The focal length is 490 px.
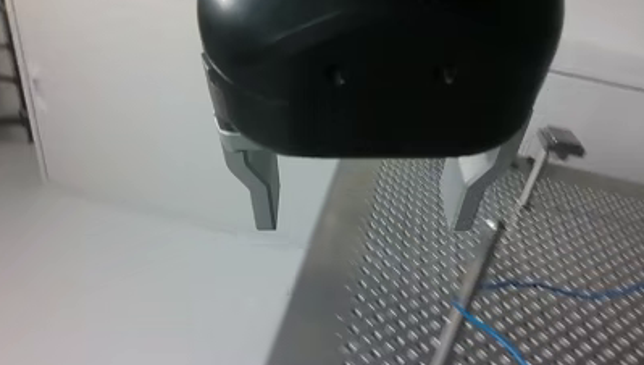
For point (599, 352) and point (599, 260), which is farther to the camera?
point (599, 260)

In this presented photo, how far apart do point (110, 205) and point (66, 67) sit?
0.451m

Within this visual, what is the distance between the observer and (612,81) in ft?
3.712

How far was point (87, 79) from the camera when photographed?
55.42 inches

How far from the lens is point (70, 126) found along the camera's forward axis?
59.25 inches

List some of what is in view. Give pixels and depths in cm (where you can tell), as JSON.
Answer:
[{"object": "cable", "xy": [541, 286]}, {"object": "thin post", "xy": [467, 293], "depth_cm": 33.7}]

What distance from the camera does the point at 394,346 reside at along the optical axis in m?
0.414

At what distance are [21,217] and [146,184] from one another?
373 mm

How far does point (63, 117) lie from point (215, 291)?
2.310ft

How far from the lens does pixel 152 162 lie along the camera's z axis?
4.938 ft

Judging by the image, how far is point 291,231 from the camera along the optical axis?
155.4 centimetres

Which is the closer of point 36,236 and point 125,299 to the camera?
point 125,299

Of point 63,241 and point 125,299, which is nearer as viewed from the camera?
point 125,299

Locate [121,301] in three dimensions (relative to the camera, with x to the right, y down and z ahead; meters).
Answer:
(-0.524, 0.311, 1.286)

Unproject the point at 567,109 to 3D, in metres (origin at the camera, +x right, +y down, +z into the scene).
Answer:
(0.581, -0.174, 1.165)

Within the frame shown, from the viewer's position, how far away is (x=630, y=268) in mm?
564

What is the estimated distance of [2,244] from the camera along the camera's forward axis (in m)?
1.393

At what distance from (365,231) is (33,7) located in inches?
49.19
